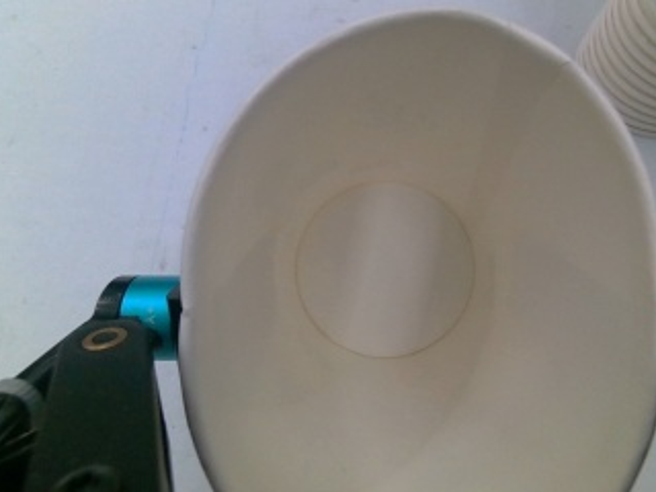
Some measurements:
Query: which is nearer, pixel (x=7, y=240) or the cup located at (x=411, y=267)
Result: The cup located at (x=411, y=267).
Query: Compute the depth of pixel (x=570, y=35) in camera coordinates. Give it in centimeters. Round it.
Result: Approx. 22 centimeters.
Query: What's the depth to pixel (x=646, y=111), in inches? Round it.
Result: Approx. 7 inches.
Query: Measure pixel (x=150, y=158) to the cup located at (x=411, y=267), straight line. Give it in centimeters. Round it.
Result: Approx. 16 centimeters.
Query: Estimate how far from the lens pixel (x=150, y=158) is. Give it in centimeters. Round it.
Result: Approx. 22 centimeters.
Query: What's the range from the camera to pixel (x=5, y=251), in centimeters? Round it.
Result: Approx. 22 centimeters.
